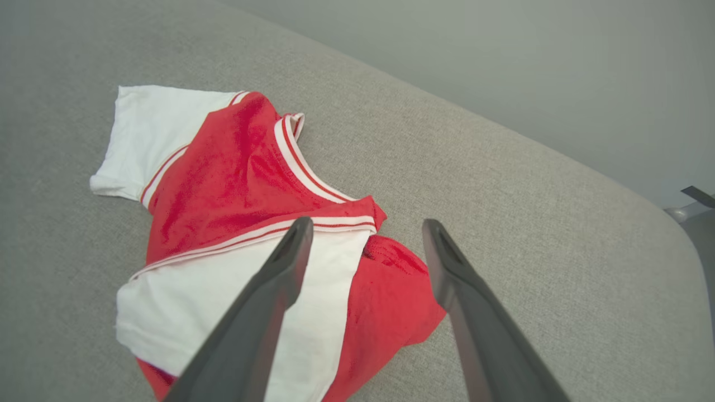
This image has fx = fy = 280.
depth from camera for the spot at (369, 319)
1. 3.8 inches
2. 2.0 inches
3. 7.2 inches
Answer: 3
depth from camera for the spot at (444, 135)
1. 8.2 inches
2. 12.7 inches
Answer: 2
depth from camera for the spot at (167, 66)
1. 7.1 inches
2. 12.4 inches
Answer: 2
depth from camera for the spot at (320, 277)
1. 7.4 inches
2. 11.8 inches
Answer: 1
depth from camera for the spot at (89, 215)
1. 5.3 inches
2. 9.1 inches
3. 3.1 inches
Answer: 2
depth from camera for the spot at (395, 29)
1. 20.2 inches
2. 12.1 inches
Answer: 1
